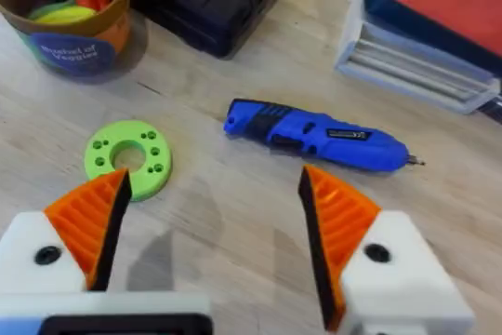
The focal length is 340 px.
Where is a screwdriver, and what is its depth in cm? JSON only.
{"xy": [315, 140], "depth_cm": 36.4}
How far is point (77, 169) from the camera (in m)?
0.366
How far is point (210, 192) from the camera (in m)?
0.371
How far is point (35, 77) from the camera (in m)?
0.400
